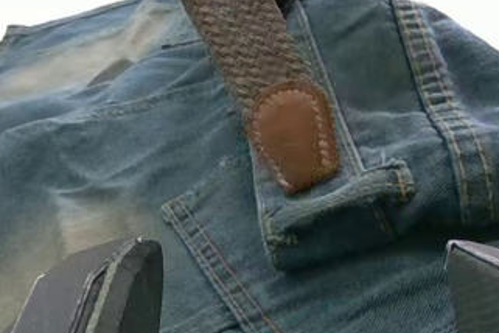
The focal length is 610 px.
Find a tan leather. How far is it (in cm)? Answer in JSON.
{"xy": [289, 131], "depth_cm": 23.5}
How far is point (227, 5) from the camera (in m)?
0.249
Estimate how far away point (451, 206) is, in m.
0.209
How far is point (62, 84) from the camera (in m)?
0.466
